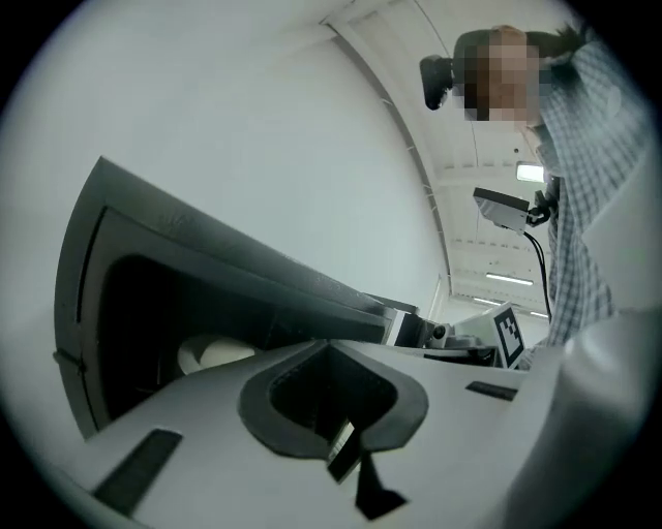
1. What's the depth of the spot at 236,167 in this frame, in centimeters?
about 37.6 centimeters
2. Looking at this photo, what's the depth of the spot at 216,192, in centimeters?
about 35.4 centimeters
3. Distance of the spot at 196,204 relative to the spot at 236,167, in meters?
about 0.157 meters
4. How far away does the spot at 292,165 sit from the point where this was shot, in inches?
about 19.6 inches
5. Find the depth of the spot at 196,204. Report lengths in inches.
about 12.7 inches
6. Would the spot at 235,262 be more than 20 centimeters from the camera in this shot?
no
